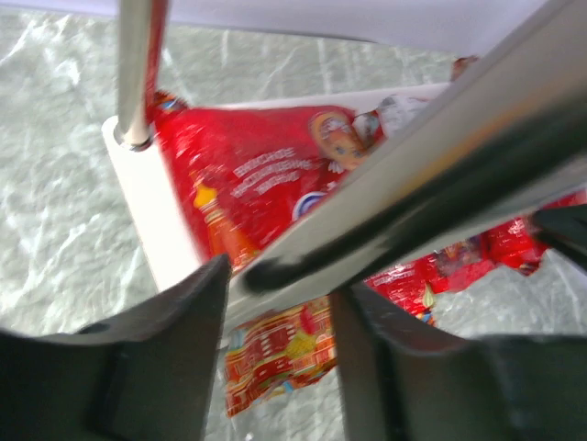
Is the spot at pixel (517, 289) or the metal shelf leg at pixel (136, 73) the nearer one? The metal shelf leg at pixel (136, 73).
